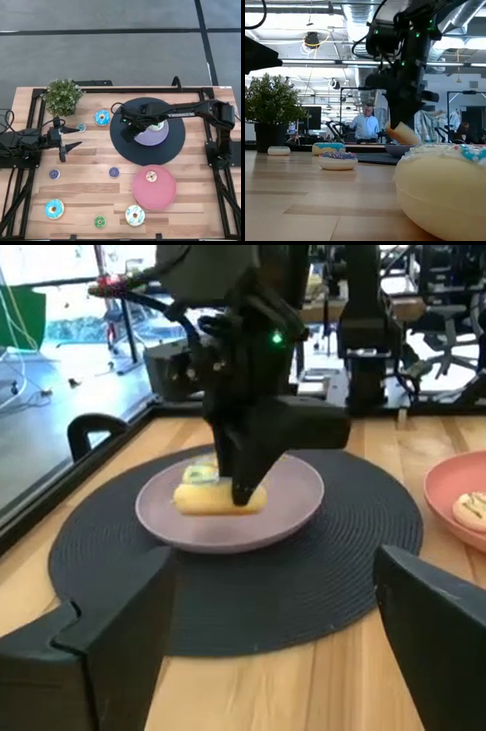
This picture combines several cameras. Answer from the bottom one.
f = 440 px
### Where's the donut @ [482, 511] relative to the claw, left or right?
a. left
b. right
b

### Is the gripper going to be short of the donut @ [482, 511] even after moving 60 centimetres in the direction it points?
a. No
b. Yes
a

